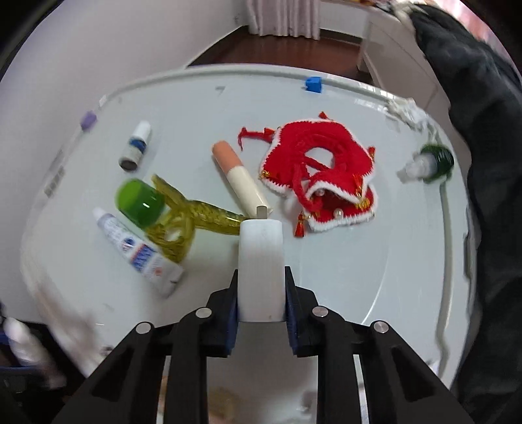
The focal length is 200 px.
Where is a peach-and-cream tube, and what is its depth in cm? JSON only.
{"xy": [240, 179], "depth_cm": 15.3}
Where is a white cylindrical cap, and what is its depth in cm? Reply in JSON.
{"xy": [260, 271], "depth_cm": 9.3}
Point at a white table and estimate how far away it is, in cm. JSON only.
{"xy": [342, 276], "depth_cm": 13.4}
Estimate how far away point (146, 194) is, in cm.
14.8
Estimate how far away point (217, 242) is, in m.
0.150
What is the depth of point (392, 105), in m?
0.181
